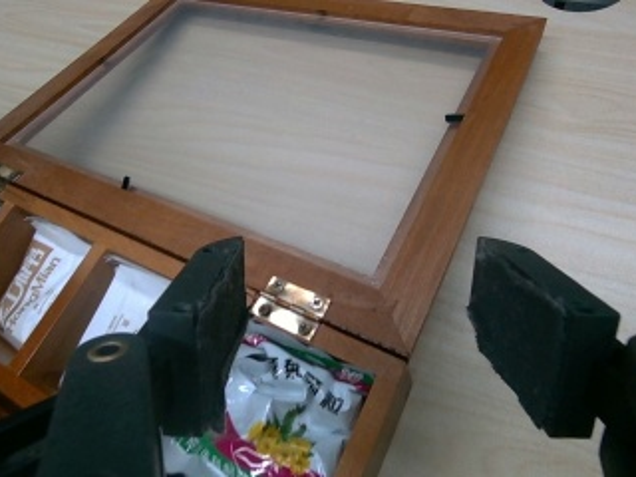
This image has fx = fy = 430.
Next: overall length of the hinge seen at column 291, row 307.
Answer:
About 2.2 centimetres
